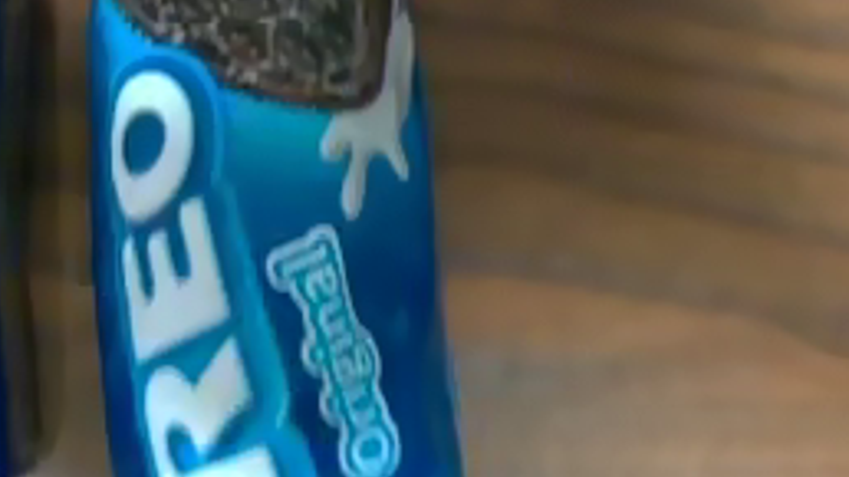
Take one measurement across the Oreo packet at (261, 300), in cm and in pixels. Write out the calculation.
Physical size ≈ 4.2 cm
Edge pixels: (100, 308), (439, 292)
Apparent size = √((439 − 100)² + (308 − 292)²) = 339 px
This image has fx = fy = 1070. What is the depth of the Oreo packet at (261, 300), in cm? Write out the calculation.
Distance from the camera = focal length × physical size / apparent size = 1070 × 4.2 / 339 = 13.3 cm
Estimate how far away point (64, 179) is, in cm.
16.2
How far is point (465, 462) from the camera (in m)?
0.172
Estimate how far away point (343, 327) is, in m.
0.131
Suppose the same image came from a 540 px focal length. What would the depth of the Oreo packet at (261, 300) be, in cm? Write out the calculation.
Distance from the camera = focal length × physical size / apparent size = 540 × 4.2 / 339 = 6.7 cm
